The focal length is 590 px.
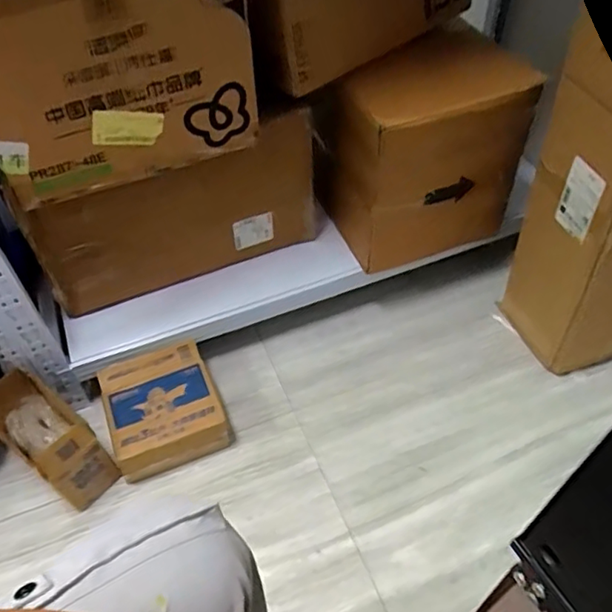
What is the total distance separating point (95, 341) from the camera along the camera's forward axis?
113.4cm

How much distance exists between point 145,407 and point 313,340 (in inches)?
15.47

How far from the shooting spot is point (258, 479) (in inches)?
43.25

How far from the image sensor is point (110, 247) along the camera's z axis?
1066mm

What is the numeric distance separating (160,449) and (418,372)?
54.0cm

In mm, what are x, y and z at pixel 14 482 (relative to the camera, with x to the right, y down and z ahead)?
(-542, 328, 1087)

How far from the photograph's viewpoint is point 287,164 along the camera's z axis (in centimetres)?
109.2

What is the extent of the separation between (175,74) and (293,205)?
0.422 metres

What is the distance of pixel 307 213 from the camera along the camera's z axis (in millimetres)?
1230

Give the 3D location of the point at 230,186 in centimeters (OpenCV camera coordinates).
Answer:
(-13.9, -21.9, 107.2)

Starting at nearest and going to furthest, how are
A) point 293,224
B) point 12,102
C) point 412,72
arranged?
point 12,102, point 412,72, point 293,224

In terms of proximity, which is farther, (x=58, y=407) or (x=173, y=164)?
(x=58, y=407)

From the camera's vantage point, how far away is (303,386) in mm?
1215

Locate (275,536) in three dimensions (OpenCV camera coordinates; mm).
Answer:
(-54, 403, 1025)

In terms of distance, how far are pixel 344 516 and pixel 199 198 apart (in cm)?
62.8

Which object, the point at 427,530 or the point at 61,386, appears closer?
the point at 427,530

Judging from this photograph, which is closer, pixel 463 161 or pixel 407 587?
pixel 407 587

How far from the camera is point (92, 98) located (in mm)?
809

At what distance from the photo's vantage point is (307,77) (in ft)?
3.165

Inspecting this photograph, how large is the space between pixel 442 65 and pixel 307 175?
0.314m

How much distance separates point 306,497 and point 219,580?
64.2 centimetres

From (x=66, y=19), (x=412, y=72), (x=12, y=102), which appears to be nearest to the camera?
(x=66, y=19)

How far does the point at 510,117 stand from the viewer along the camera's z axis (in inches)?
39.66
